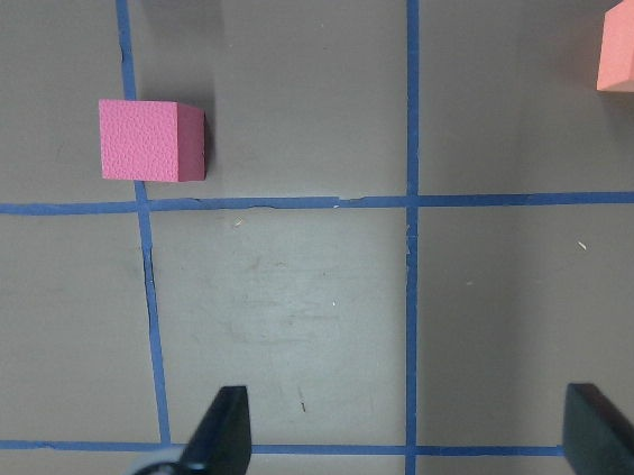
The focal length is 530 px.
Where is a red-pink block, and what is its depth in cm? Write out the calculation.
Pixel: (150, 139)
Edge pixels: (101, 140), (203, 140)
Size in pixels = 203 − 101 = 102 px
Actual size ≈ 7.7 cm
Depth = focal length × actual size / size in pixels = 530 × 7.7 / 102 = 40.0 cm
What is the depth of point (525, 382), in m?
0.484
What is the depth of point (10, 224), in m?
0.476
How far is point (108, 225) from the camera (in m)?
0.472
